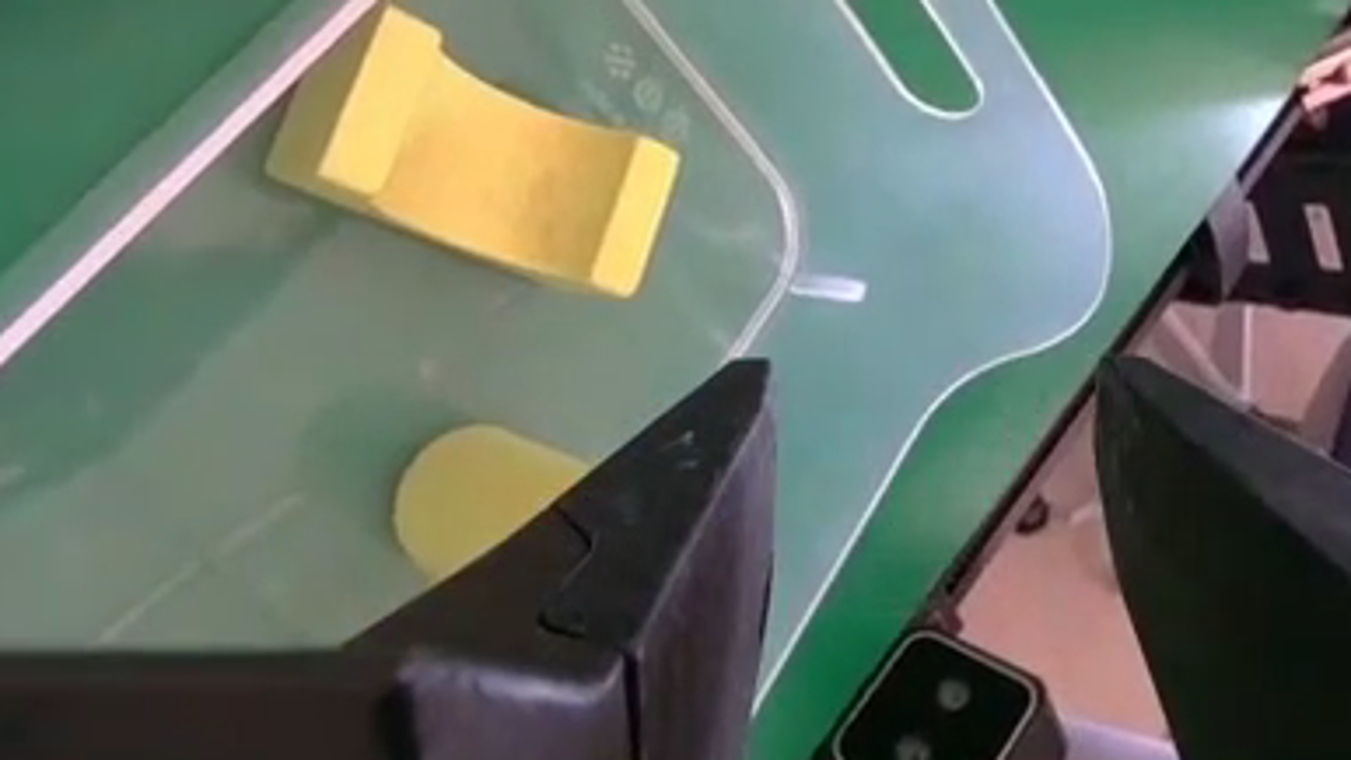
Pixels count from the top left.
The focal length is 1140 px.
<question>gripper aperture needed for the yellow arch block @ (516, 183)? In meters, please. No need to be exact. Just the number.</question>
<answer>0.03</answer>
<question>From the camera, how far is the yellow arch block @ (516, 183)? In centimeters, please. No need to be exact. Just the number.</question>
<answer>21</answer>
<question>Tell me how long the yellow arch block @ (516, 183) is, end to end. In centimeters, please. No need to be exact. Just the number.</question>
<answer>6</answer>
